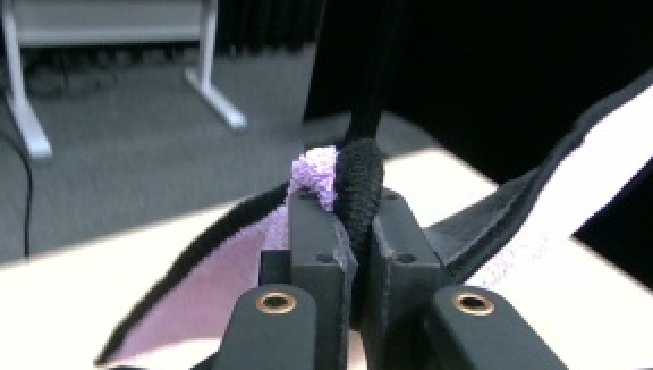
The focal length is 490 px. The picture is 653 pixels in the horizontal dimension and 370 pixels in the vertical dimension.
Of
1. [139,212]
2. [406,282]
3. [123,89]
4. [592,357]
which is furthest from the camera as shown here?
[123,89]

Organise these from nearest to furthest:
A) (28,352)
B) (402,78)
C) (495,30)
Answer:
(28,352)
(495,30)
(402,78)

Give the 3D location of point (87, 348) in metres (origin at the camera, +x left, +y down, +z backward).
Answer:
(0.179, 0.122, -0.355)

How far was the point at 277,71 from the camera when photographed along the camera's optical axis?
8.459 feet

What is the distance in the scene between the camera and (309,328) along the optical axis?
66 mm

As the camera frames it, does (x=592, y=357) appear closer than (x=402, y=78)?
Yes

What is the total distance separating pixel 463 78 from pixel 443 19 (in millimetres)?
198

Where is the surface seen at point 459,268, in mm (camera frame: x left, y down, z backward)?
(-33, 21, -125)

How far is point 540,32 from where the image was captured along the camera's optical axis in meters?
1.253

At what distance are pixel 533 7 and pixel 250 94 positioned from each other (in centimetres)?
135.4

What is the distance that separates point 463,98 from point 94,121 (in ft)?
4.368

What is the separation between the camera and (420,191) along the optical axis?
639 millimetres

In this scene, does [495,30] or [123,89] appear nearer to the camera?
[495,30]

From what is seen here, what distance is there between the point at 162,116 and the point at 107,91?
283 mm

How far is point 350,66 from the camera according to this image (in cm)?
177.2

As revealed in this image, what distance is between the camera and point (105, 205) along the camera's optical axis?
1470mm

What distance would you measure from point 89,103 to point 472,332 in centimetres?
212.2

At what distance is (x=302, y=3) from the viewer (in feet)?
8.887

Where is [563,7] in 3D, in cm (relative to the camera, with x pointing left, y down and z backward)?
(-55.9, -41.9, -119.7)

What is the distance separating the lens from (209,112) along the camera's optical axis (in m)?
2.064

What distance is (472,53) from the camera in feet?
4.734

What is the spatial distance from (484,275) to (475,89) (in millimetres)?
1412

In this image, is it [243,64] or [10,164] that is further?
[243,64]
